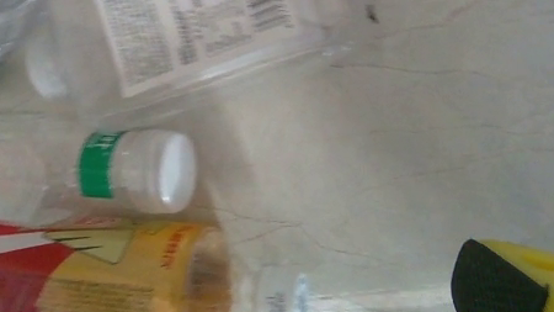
If a divider were set up midway between the red-and-yellow bottle seen at 113,294 and the white printed label seen at 200,4, which compartment would the red-and-yellow bottle seen at 113,294 end up in, from the camera's view: left or right? Left.
If the robot exchanged the positions of the white printed label seen at 200,4 and the red-and-yellow bottle seen at 113,294, would the red-and-yellow bottle seen at 113,294 appear on the left or right of the white printed label seen at 200,4? Right.
If y counts upward from the bottom of the image, does max(y of the white printed label seen at 200,4, y of the white-capped bottle seen at 126,170) equal the y of the white printed label seen at 200,4? Yes.
If only the left half of the picture were kept, would the white-capped bottle seen at 126,170 be cropped out? No.
